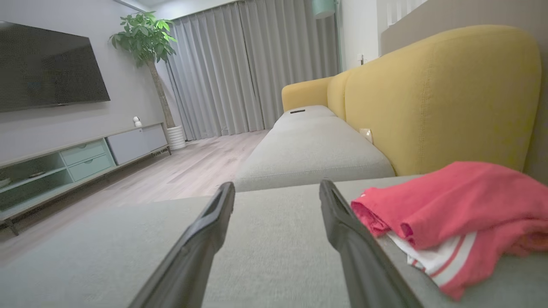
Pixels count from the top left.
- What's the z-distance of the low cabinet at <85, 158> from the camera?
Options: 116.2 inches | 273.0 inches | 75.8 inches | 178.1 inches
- 75.8 inches
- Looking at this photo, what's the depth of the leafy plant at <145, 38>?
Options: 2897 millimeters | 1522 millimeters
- 2897 millimeters
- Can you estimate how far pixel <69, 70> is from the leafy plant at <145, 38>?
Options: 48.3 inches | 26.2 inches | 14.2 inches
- 48.3 inches
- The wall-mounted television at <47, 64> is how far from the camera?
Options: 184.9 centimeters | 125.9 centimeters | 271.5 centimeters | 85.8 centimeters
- 184.9 centimeters
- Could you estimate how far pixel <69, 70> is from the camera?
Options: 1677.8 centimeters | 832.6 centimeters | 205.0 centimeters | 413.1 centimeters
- 205.0 centimeters
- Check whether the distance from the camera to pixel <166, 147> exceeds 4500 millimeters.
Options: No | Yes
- No
